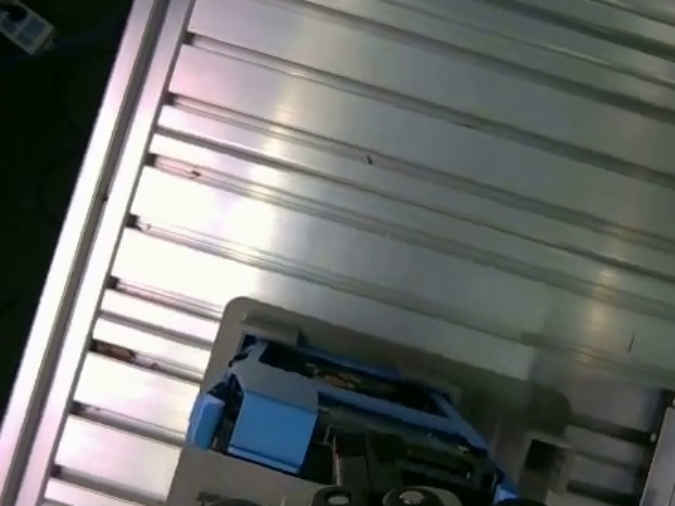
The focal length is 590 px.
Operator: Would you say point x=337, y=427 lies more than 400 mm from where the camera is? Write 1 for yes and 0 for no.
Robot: 0
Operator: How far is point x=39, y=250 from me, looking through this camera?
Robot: about 1176 mm
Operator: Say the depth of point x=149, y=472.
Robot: about 361 mm
